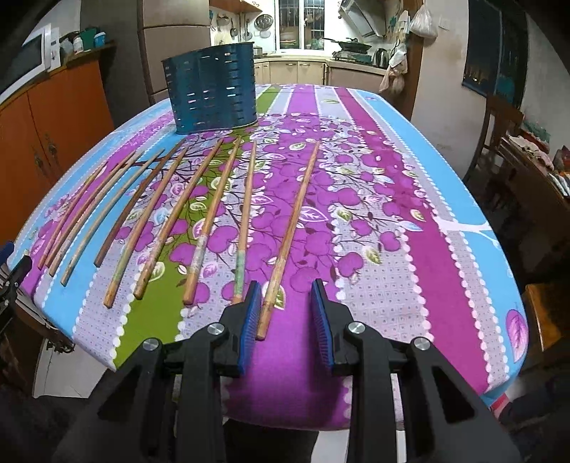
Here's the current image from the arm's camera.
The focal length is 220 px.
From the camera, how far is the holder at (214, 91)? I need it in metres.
Approx. 0.260 metres.
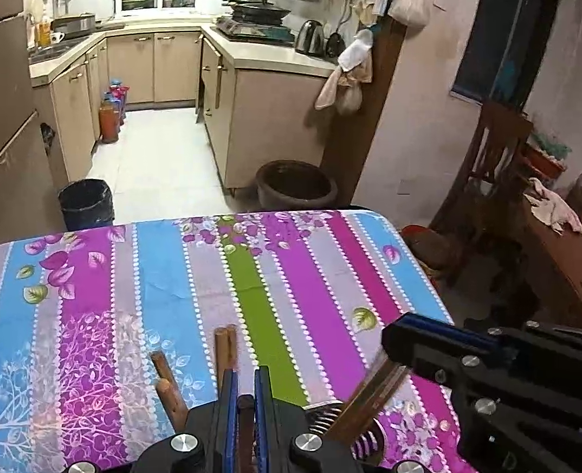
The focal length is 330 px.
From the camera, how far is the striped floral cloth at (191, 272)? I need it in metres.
Approx. 0.467 metres.
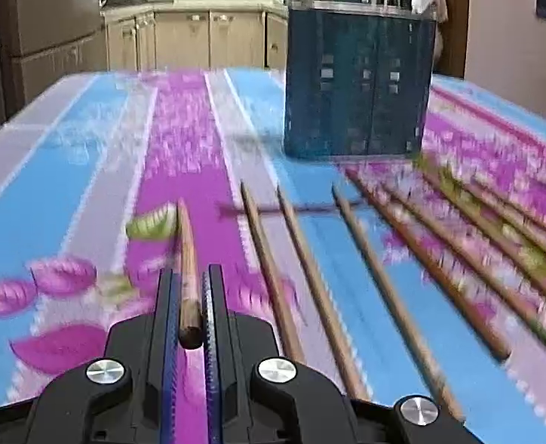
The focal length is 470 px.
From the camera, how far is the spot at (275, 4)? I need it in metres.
Approx. 2.690 metres.
